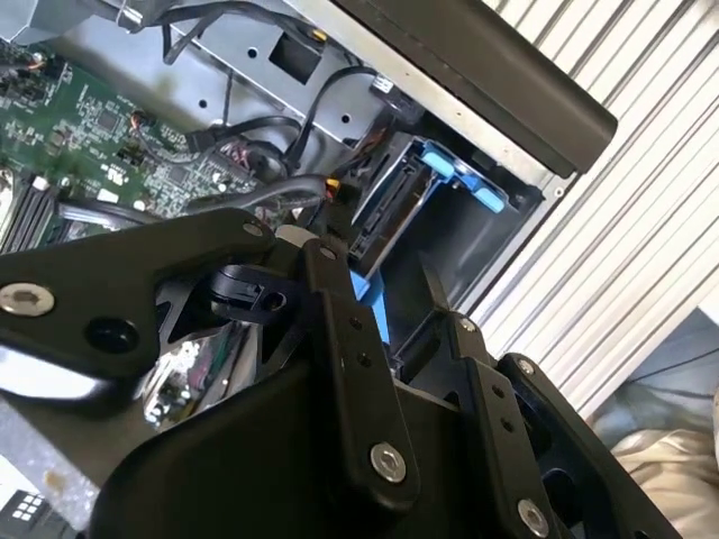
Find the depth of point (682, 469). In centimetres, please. 62.0cm
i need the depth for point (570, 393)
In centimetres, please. 46.3cm
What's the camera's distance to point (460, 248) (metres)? 0.270m
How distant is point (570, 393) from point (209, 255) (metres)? 0.468m
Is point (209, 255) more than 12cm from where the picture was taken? no
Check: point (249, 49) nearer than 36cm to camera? yes
